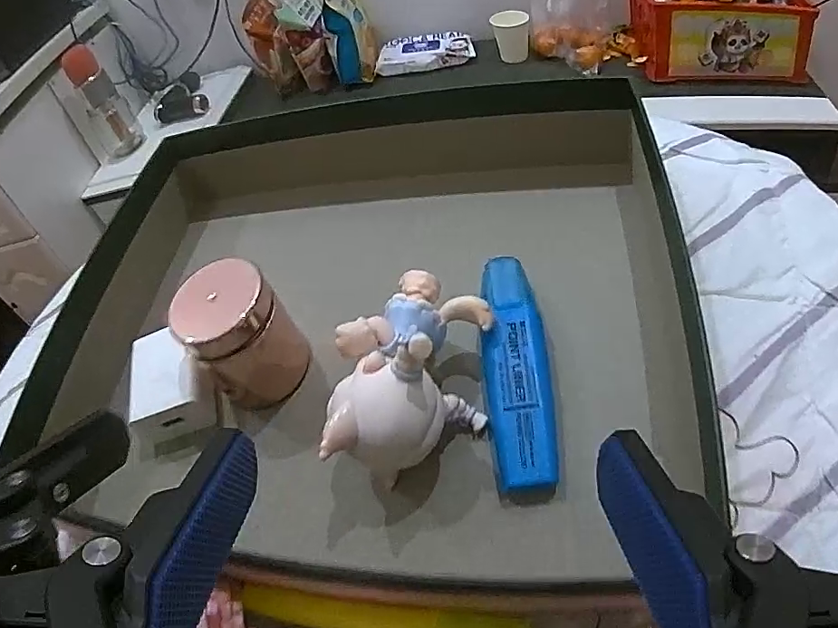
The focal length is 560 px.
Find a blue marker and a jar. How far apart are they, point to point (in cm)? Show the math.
Blue marker: pixel (512, 351), depth ~ 22.0 cm
Jar: pixel (225, 314), depth ~ 21.2 cm
Gap in the image plane ~ 11.5 cm
Depth gap = 22.0 - 21.2 = 0.8 cm
Straight-line distance = sqrt(gap in the image plane**2 + depth gap**2) = sqrt(11.5**2 + 0.8**2) = 11.5 cm
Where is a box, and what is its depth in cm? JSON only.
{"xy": [688, 39], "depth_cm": 81.0}
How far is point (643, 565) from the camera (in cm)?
8.5
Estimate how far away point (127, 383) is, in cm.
27.1
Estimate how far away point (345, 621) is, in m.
0.16
